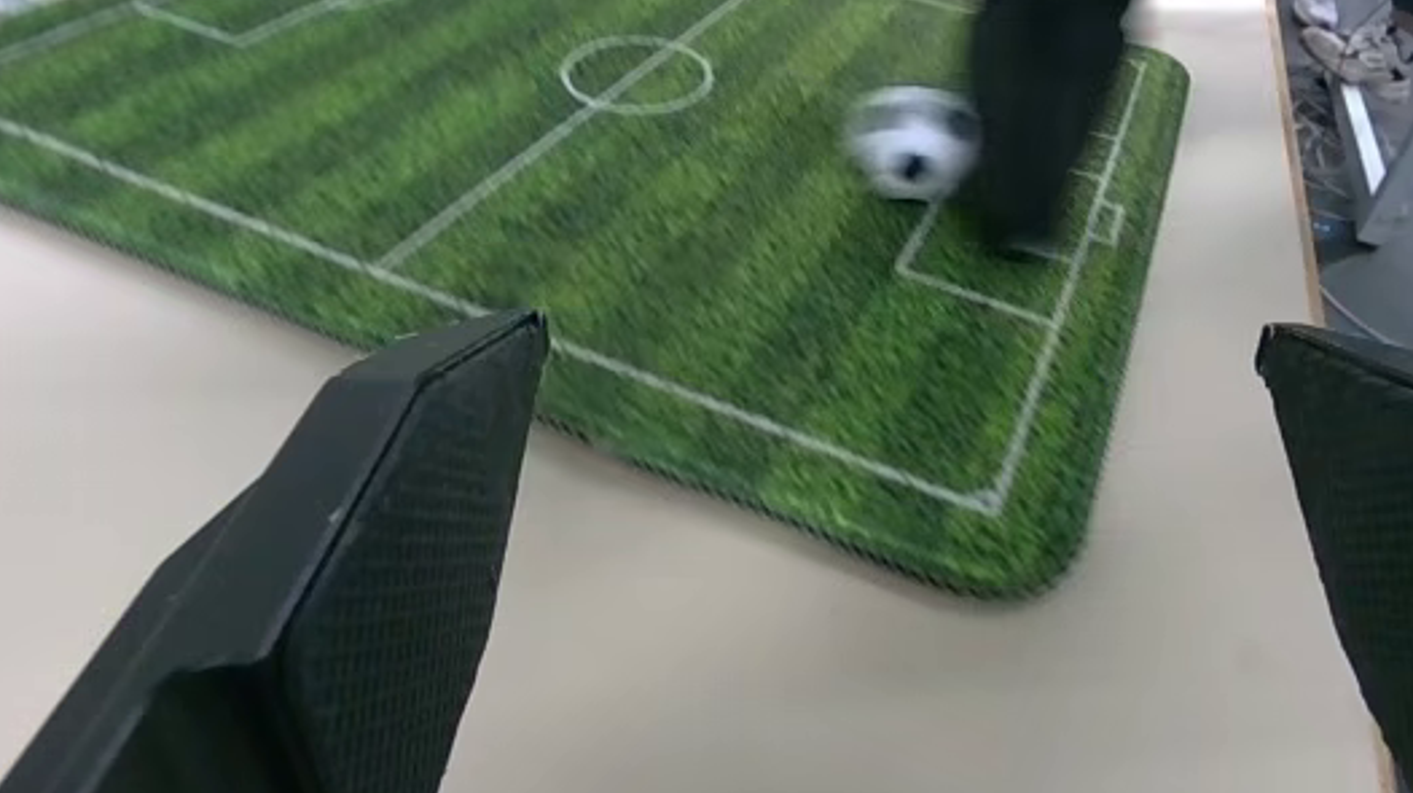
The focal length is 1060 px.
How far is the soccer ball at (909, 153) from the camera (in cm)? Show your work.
Real span ~ 2.6 cm
Edges: (905, 200), (916, 85)
Span in the image = sqrt((916 - 905)**2 + (200 - 85)**2) = 116 px
Depth = focal length * real span / span in the image = 1060 * 2.6 / 116 = 23.8 cm
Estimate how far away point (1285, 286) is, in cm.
23.5
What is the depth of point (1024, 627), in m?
0.152
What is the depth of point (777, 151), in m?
0.237
